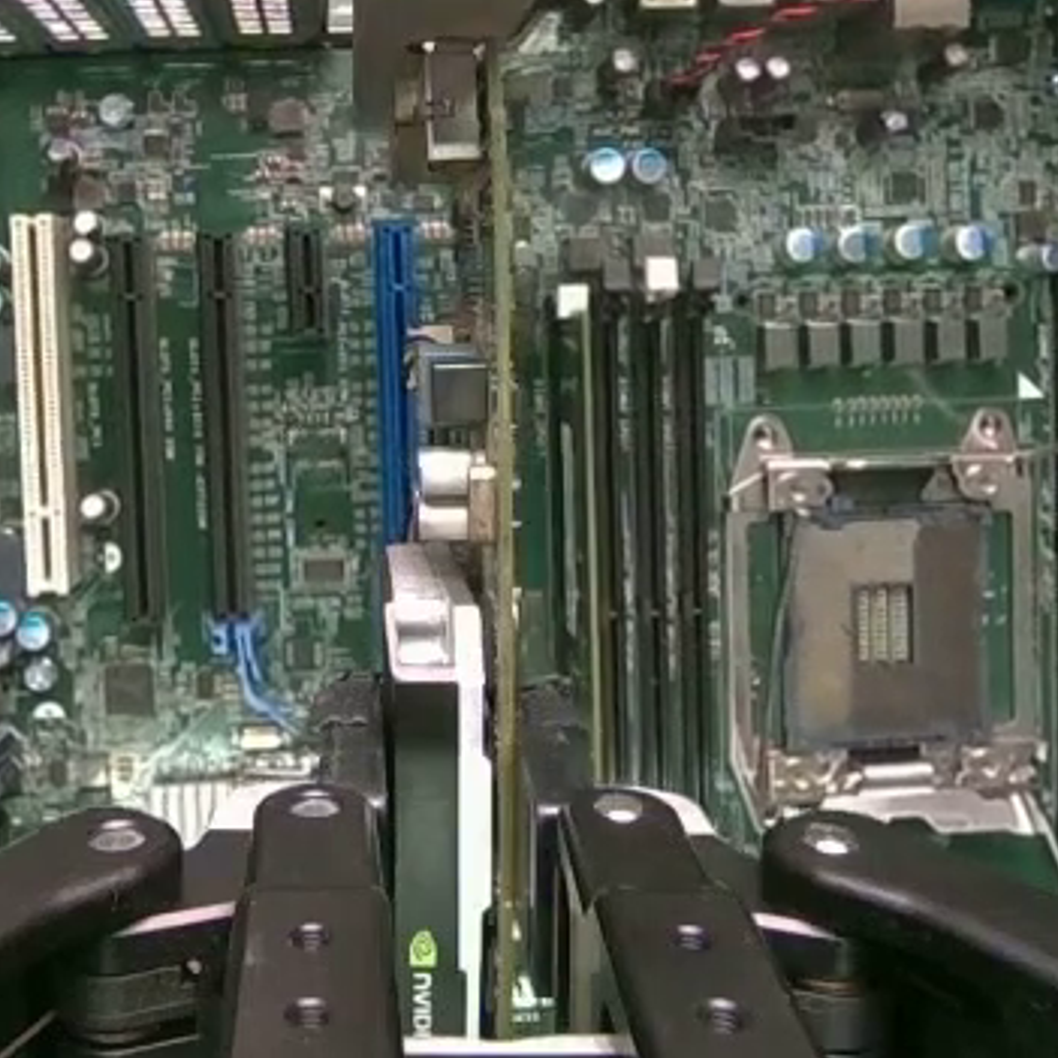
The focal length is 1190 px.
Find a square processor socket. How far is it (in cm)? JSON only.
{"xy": [890, 589], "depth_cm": 28.6}
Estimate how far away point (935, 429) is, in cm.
28.5
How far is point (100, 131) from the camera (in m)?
0.28
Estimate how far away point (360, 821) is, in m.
0.11
